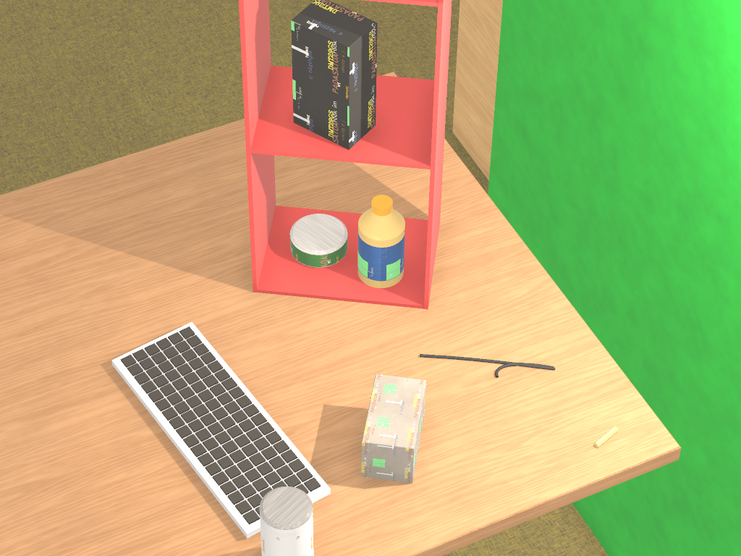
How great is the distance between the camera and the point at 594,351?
271.1cm

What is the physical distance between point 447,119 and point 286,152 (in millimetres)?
1766

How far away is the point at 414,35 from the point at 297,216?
5.598 ft

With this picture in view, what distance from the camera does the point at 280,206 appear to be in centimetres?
289.7

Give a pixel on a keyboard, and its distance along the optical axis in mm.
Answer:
(216, 423), 2591 mm

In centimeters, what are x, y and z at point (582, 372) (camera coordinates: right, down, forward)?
(29.7, 13.2, 268.4)

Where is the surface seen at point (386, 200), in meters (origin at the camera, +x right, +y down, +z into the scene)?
(0.022, -0.110, 2.706)

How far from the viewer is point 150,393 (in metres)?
2.627

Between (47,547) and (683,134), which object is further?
(683,134)

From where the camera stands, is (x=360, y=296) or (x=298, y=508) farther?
(x=360, y=296)

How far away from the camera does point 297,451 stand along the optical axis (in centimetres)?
256.4

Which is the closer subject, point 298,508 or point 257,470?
point 298,508

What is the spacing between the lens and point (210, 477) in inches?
99.69

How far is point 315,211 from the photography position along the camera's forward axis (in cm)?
289.1

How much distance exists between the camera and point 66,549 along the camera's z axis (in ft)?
8.095

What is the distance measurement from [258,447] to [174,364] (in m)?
0.190

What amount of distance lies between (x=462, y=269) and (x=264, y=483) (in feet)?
1.619

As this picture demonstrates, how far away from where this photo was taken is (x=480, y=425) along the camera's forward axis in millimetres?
2616
